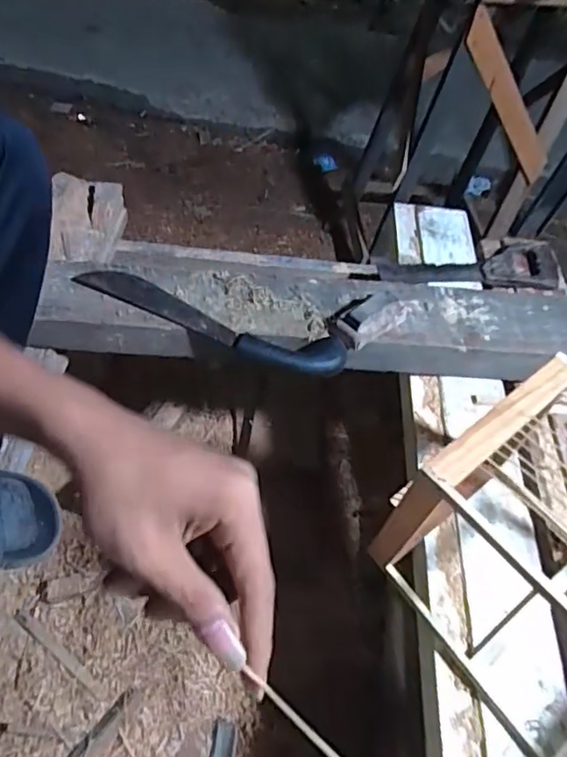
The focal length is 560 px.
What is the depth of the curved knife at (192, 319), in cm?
74.5
